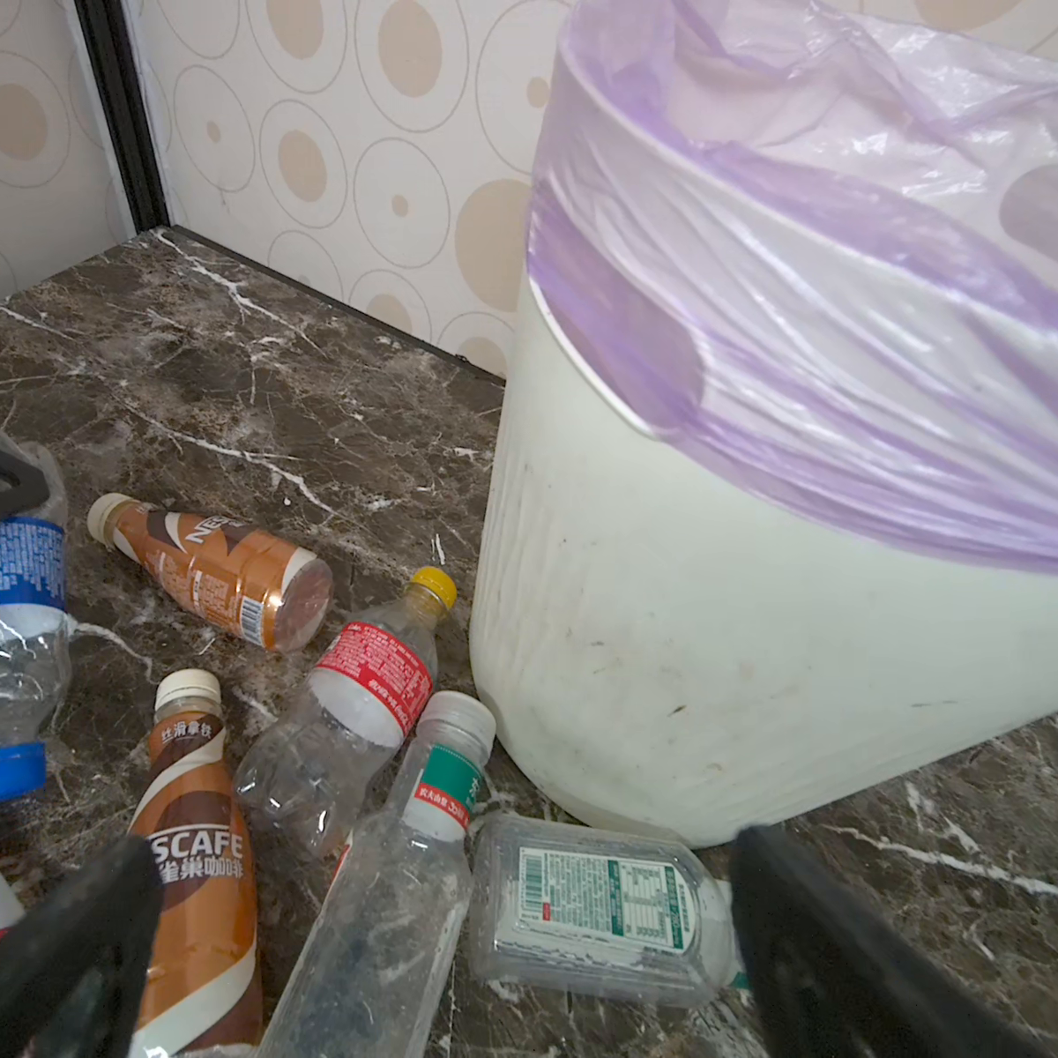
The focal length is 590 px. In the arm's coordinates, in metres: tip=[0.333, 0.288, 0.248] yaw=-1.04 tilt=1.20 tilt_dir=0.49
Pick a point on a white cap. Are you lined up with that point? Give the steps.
White cap: at (454, 707)
Where the gripper would land if lowered vertically: (392, 995)
Offset right in the image: about 0.027 m
Offset up in the image: about 0.114 m
Image right, in the arm's axes = (cos(yaw), sin(yaw)) = (cos(-1.04), sin(-1.04)) = (0.506, -0.862)
Image up, in the arm's axes = (-sin(yaw), cos(yaw)) = (0.862, 0.506)
Move = offset right * image right + offset up * image up = 0.027 * (0.506, -0.862) + 0.114 * (0.862, 0.506) = (0.112, 0.034) m
Target = tip + move = (0.333, 0.288) + (0.112, 0.034) = (0.445, 0.322) m
Length of the move = sqrt(0.112^2 + 0.034^2) = 0.117 m
Lined up (within 0.02 m)? 0.117 >= 0.02, so no
